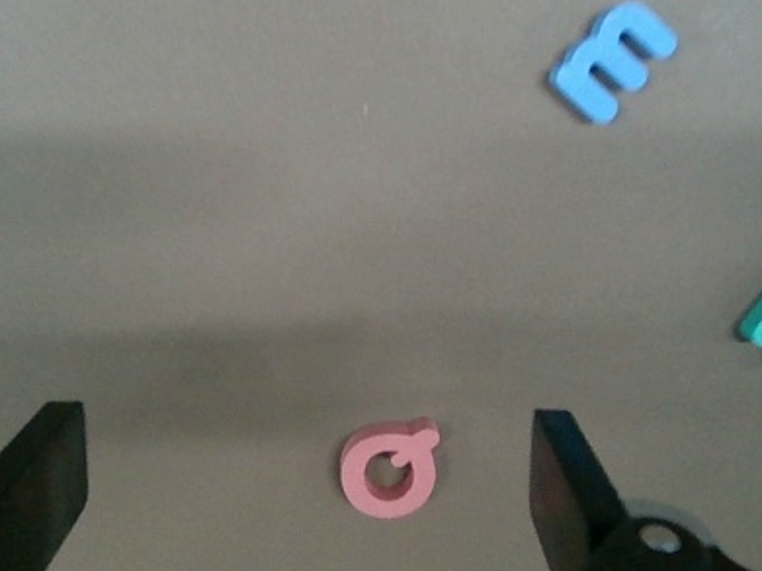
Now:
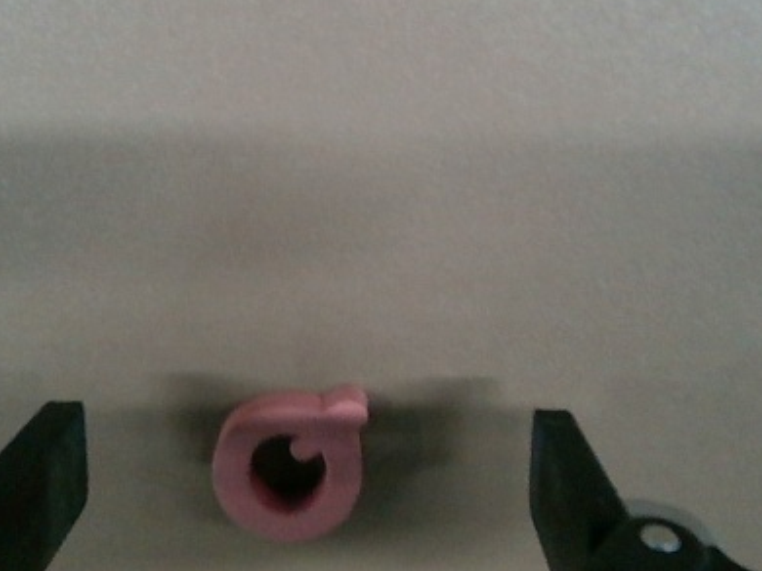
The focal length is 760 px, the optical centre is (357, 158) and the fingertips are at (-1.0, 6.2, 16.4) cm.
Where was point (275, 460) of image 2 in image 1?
[381, 466]
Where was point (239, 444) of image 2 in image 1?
[358, 455]
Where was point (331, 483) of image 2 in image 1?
[416, 482]
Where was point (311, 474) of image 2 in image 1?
[403, 475]
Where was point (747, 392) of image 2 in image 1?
[678, 416]
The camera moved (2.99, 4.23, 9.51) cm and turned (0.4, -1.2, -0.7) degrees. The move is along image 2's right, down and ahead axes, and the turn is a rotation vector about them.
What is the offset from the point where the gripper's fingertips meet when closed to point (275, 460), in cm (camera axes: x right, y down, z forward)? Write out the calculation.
Same point in image 1: (381, 466)
Lens distortion: small
With the camera's turn undone = (381, 466) rotated by (-0.4, 1.2, 0.7) degrees = (393, 473)
Parallax in x = 393 − 275 = 118 px
Pixels from centre = 393 − 357 = 36 px
Depth = (focal length × move right − pixels from centre × move ahead) / parallax = (760 × 2.99 − 36 × 9.51) / 118 = (2272.4 − 342.36) / 118 = 1930.04 / 118 = 16.4 cm
Right of the camera = (x − centre x) × depth / focal length = (275 − 357) × 16.4 / 760 = -1.8 cm
Down from the camera = (y − centre y) × depth / focal length = (460 − 158) × 16.4 / 760 = 6.5 cm
Offset = (right, down, depth) − fingertips = (-1.8, 6.5, 16.4) − (-1.0, 6.2, 16.4) = (-0.8, 0.3, 0.0) cm
Is that point where the fingertips would close? yes
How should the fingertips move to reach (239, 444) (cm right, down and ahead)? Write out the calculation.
Same point in image 1: (358, 455)
Lens distortion: small
With the camera's turn undone = (358, 455) rotated by (-0.4, 1.2, 0.7) degrees = (370, 461)
Parallax in x = 370 − 239 = 131 px
Pixels from centre = 370 − 357 = 13 px
Depth = (focal length × move right − pixels from centre × move ahead) / parallax = (760 × 2.99 − 13 × 9.51) / 131 = (2272.4 − 123.63) / 131 = 2148.77 / 131 = 16.4 cm
Right of the camera = (x − centre x) × depth / focal length = (239 − 357) × 16.4 / 760 = -2.5 cm
Down from the camera = (y − centre y) × depth / focal length = (444 − 158) × 16.4 / 760 = 6.2 cm
Offset = (right, down, depth) − fingertips = (-2.5, 6.2, 16.4) − (-1.0, 6.2, 16.4) = (-1.5, 0.0, 0.0) cm
Is that point where the fingertips would close? yes
